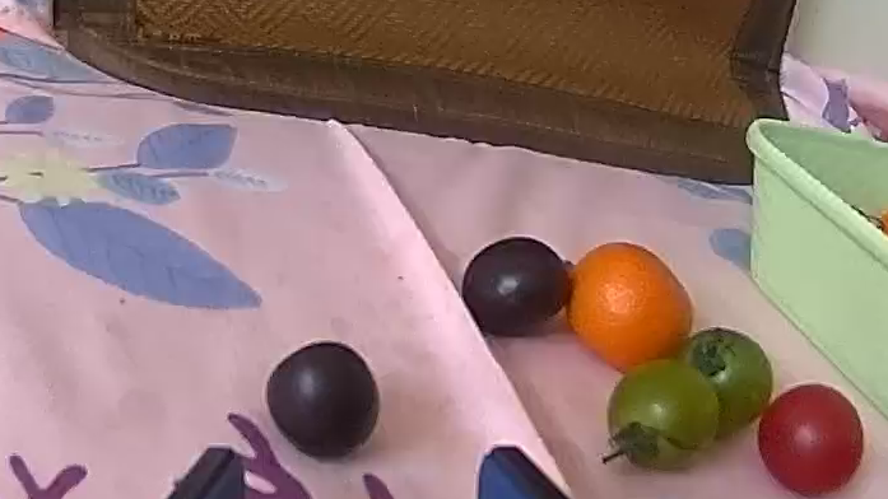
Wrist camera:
The estimated width of the dark fruit at column 320, row 393 is 22 mm.
Of the red tomato at column 808, row 439 and the dark fruit at column 320, row 393, the shallower in depth is the dark fruit.
The distance from the green tomato at column 730, row 359 to the dark fruit at column 320, row 393 is 113 mm.
